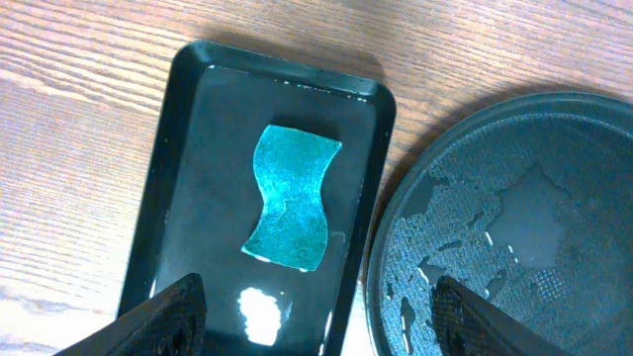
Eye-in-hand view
[request] lateral/vertical alignment correction for the rectangular tray at (238, 90)
Give it in millimetres. A rough figure will do.
[reply] left by 74 / up by 14
[request] tool tip to the green sponge at (295, 153), distance please
Give it in millimetres. A rough figure will do. Number only.
[reply] 186
[request] What lateral offset separates the round tray at (401, 273) from the gripper's fingertips in millimetres? A rough figure will do.
[reply] right by 79
[request] What distance is the round tray at (401, 273) from the camera at in millimetres? A rough figure will do. Number only.
[reply] 306
